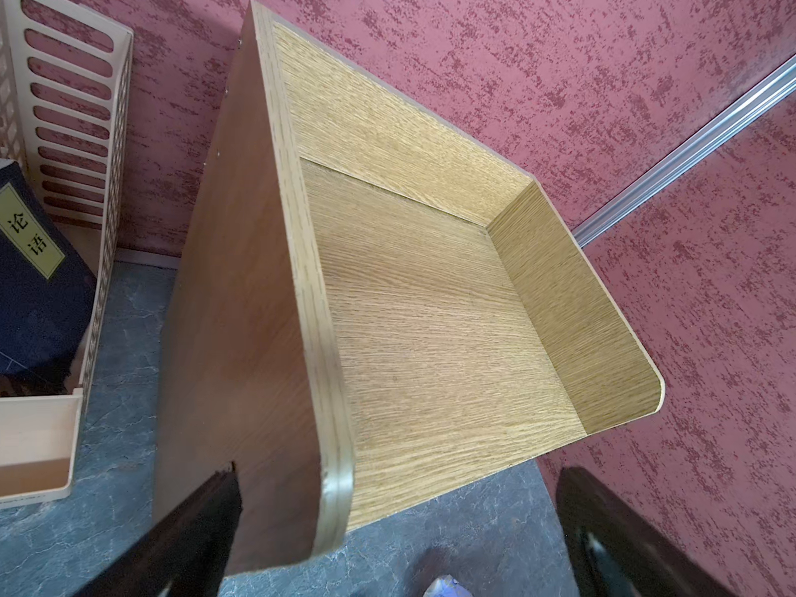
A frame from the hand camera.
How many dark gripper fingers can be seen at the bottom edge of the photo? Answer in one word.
Two
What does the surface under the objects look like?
A mottled blue-grey surface
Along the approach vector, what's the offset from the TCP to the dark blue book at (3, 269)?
207 mm in the pointing direction.
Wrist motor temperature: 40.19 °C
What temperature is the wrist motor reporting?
40.19 °C
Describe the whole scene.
An open wooden box-like holder with a light wood-grain interior fills the middle of the view, in front of a mottled pinkish-red wall. On the left, a cream plastic holder with slots contains a dark blue book with a yellow label. Two blurry dark gripper fingers show at the bottom, and a silver metallic strip runs along the wall at the upper right.
